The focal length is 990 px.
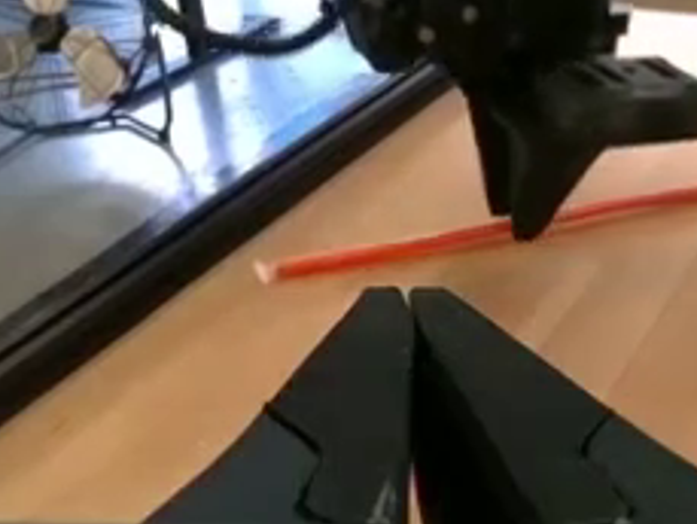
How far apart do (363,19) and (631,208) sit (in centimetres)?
16.5

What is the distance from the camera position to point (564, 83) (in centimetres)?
37.1

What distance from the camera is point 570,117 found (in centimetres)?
35.0

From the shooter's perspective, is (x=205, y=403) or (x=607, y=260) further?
(x=607, y=260)

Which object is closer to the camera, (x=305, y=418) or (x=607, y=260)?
(x=305, y=418)

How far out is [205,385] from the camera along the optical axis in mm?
390

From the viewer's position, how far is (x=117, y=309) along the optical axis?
426 millimetres

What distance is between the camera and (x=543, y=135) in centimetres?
38.0

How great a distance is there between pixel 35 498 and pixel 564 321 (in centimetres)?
21.0

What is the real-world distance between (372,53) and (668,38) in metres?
0.33

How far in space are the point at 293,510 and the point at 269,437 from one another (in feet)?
0.04

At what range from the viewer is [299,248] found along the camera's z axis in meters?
0.47

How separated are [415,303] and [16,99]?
9.142 feet

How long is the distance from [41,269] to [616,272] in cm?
185.9

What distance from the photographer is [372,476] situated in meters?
0.07

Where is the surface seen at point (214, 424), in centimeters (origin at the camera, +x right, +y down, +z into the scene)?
(-5.0, 5.9, 36.7)

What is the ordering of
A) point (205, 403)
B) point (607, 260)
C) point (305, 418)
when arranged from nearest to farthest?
point (305, 418) → point (205, 403) → point (607, 260)

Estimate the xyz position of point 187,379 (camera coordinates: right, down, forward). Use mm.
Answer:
(-64, 45, 393)

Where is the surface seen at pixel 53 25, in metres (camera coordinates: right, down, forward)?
(-0.791, -0.631, 2.552)

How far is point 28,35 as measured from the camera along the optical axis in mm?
2544

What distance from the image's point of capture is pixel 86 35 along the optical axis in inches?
98.67

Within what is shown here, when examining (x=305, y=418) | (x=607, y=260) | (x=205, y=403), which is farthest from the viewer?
(x=607, y=260)
